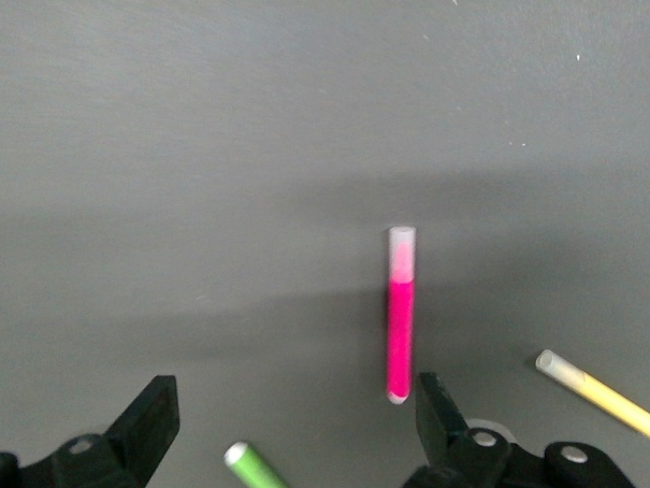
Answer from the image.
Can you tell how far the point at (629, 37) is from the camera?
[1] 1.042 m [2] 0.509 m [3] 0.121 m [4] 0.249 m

4

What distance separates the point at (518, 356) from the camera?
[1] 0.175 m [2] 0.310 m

2

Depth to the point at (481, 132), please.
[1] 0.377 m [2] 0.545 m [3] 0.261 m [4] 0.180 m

3

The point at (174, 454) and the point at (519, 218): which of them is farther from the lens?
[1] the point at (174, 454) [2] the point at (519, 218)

1

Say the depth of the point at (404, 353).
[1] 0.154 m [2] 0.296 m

2

